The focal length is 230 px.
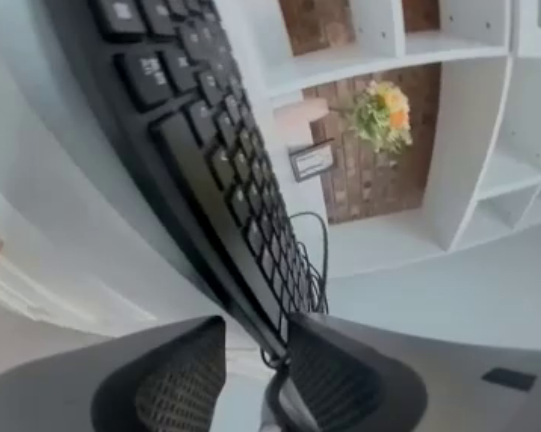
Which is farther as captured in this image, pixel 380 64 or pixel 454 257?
pixel 454 257

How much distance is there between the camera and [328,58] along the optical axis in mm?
392

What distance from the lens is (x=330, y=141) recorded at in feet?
2.165

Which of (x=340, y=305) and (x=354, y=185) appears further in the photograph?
(x=354, y=185)

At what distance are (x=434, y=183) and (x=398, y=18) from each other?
25.46 inches

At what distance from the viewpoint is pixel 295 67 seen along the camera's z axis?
402 millimetres

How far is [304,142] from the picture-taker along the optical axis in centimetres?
65.4

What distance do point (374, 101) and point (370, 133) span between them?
0.065 meters

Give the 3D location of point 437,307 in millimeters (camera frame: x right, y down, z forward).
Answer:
(558, 310, 655)

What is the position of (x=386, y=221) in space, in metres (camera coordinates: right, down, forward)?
(0.474, 0.025, 0.891)

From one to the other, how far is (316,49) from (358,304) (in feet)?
2.662

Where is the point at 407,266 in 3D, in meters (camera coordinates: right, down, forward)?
(0.499, 0.188, 0.769)

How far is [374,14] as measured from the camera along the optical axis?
0.991ft

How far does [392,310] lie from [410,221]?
364mm

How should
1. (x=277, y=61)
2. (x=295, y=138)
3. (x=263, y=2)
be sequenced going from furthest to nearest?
(x=295, y=138)
(x=277, y=61)
(x=263, y=2)

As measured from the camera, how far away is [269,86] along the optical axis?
0.343 meters

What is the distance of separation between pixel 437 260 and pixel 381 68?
729 mm

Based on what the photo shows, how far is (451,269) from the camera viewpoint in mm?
704

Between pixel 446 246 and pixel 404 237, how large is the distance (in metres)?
0.160

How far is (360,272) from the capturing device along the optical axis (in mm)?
801

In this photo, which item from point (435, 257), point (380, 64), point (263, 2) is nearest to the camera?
point (380, 64)

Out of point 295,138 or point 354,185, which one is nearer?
point 295,138

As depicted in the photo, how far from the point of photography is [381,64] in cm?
30.7
